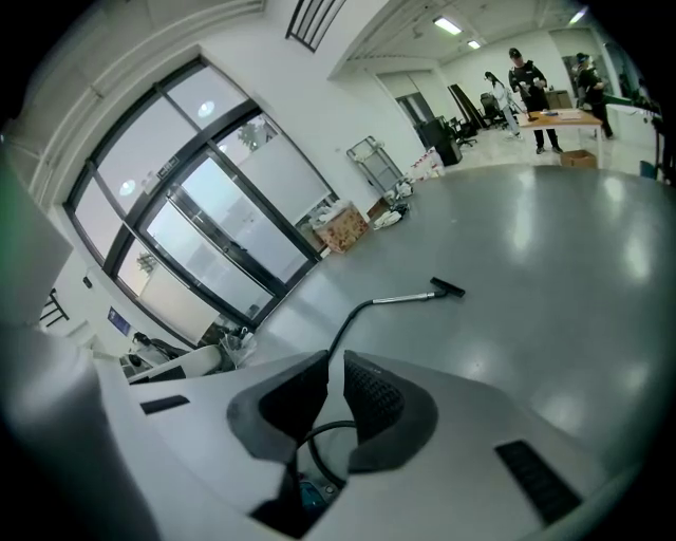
Prompt: i need the depth for the spot at 194,232
(Unit: m) Round it.
Response: 1.7

Prompt: i need the depth for the spot at 482,227
(Unit: m) Round it.
Response: 1.0

Prompt: i need the depth for the spot at 404,299
(Unit: m) Round it.
Response: 1.1

Prompt: i need the depth for the spot at 209,167
(Unit: m) Round it.
Response: 1.6

Prompt: i need the depth for the spot at 318,178
(Unit: m) Round it.
Response: 2.3

Prompt: i need the depth for the spot at 246,308
(Unit: m) Round it.
Response: 2.2

Prompt: So how far away from us is the spot at 238,321 in this picture? (Unit: m) Round it.
Response: 2.1

